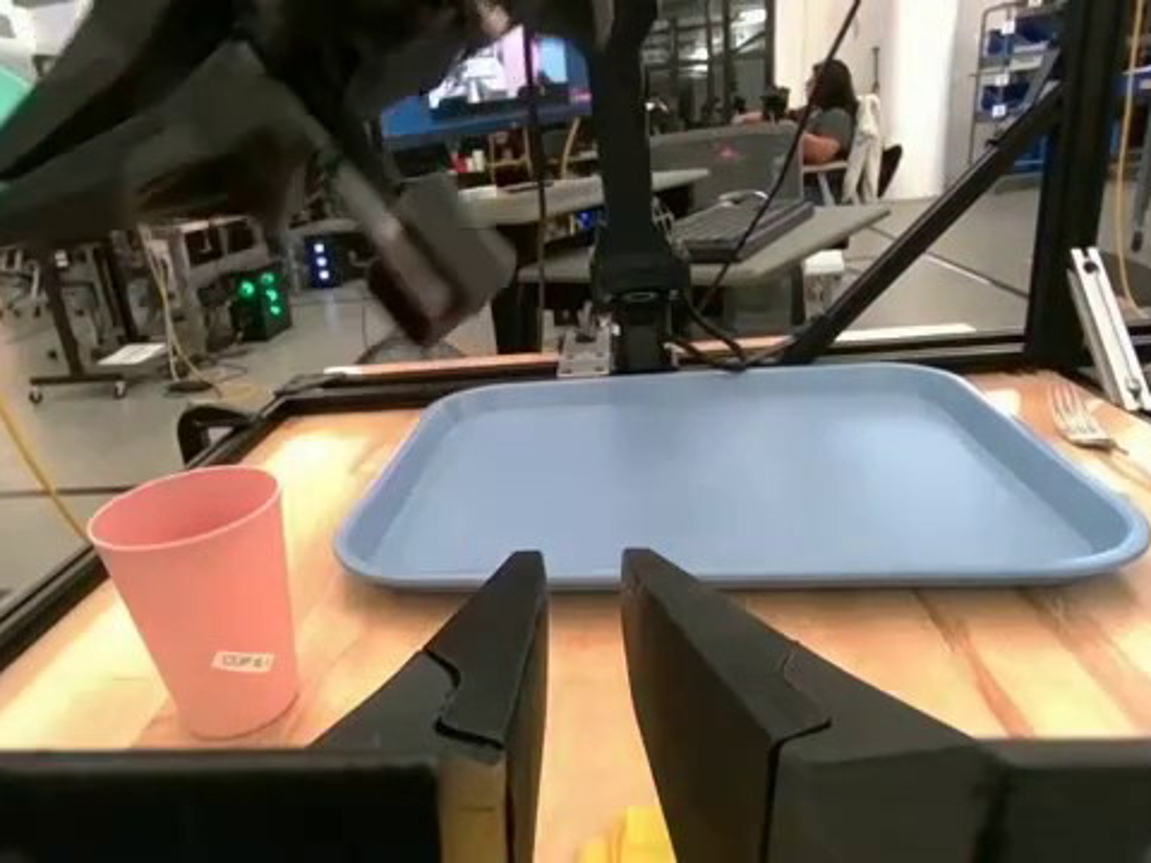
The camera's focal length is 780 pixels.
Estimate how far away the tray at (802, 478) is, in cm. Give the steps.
Real size: about 45.1 cm
Edge pixels: (377, 479), (1082, 474)
Size in the image = sqrt((1082 - 377)^2 + (479 - 474)^2) = 705 px
Distance from the camera = focal length * real size / size in the image = 780 * 45.1 / 705 = 49.9 cm
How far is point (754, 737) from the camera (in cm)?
6.2
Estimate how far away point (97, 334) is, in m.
4.64
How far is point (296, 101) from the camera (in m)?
0.20
